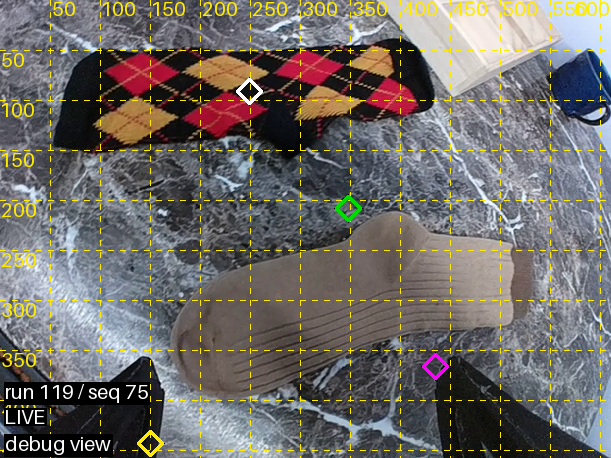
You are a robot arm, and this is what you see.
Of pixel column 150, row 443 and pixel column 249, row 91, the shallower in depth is pixel column 150, row 443.
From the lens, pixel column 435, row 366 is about two hundred twenty-nine millimetres away.
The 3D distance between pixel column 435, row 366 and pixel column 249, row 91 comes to two hundred fifty-two millimetres.
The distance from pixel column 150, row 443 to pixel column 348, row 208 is one hundred eighty-eight millimetres.
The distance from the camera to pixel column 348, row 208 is two hundred twenty-nine millimetres.
